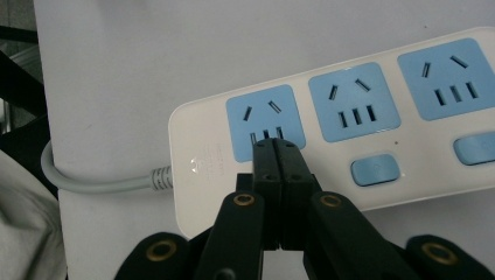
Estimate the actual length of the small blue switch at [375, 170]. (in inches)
0.7 in or so.
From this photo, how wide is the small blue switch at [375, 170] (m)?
Around 0.012 m across.
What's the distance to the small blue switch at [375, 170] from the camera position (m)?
0.107 m.
